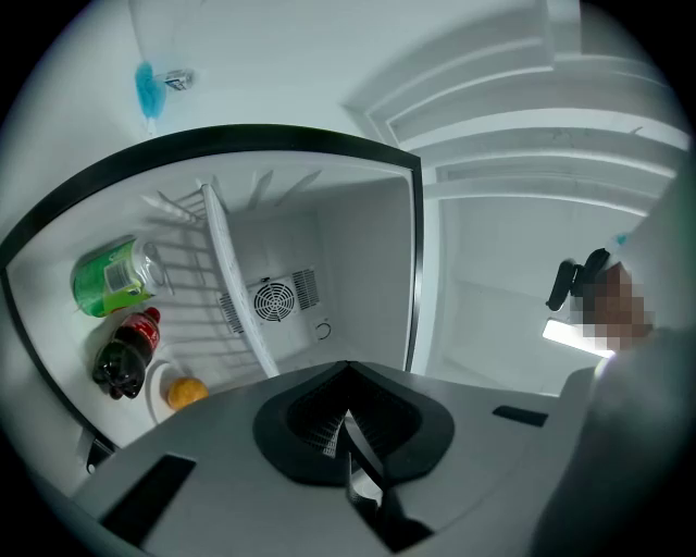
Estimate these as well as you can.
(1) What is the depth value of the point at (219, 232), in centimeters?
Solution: Looks like 11.3 centimeters.
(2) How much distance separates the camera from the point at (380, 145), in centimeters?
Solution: It's about 12.4 centimeters away.
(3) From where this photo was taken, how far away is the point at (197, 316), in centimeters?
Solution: Maybe 22.8 centimeters.
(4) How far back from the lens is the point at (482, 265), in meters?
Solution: Estimated at 1.323 meters.
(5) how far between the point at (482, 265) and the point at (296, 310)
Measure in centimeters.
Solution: My estimate is 173.2 centimeters.
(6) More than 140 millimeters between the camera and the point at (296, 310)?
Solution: Yes.
